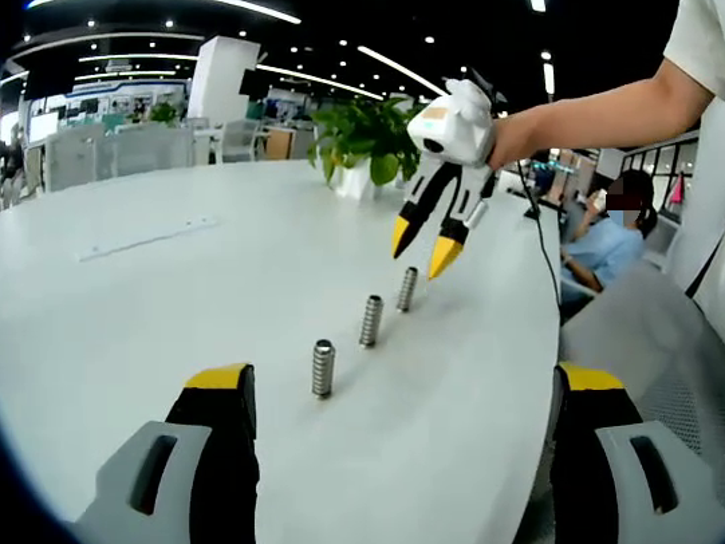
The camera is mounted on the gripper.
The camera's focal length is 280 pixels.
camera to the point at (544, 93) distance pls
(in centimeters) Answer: about 387.5 cm
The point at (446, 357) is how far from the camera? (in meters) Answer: about 0.279 m
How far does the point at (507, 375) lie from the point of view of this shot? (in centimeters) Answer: about 25.8 cm
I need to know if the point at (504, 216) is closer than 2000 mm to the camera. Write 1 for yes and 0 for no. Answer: 1
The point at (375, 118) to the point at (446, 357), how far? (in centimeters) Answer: about 60.0 cm
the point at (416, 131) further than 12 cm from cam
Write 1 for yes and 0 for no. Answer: 1
